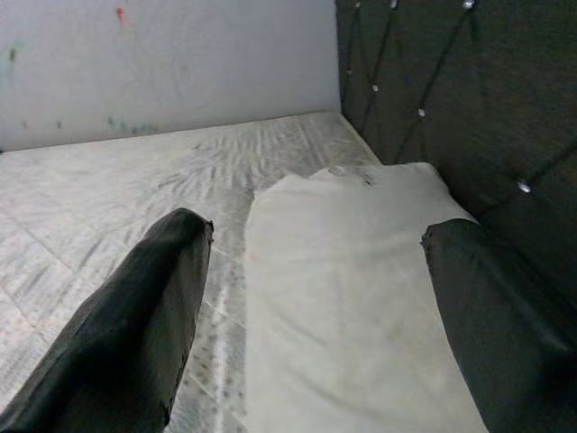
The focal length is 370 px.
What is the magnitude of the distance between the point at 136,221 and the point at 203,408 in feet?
1.580

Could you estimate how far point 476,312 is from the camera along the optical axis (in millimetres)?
79

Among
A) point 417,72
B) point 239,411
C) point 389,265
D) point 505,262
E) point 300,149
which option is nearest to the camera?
point 505,262

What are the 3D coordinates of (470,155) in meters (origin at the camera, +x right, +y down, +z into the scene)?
(0.247, -0.083, 0.506)

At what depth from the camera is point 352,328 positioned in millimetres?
295

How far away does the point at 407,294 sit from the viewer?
0.309 meters

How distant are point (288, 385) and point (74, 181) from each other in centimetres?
95.9

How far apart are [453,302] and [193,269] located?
0.064 meters

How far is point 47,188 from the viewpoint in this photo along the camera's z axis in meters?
0.993

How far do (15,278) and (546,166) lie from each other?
82.0 cm

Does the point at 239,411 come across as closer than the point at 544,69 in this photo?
No

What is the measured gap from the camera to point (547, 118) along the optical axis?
36.4cm

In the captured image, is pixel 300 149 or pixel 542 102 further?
pixel 300 149

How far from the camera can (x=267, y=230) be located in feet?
1.642

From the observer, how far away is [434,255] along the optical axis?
0.102 metres

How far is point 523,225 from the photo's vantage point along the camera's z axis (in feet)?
1.382

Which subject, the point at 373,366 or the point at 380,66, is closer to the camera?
the point at 373,366

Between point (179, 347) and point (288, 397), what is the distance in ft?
0.760

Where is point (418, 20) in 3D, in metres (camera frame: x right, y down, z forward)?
(0.207, -0.316, 0.593)

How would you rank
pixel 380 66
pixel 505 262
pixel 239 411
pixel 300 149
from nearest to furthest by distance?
pixel 505 262 < pixel 239 411 < pixel 380 66 < pixel 300 149

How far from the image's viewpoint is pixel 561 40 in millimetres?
337

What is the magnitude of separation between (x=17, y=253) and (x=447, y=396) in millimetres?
807

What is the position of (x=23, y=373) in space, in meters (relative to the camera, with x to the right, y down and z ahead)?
(-0.344, 0.204, 0.479)
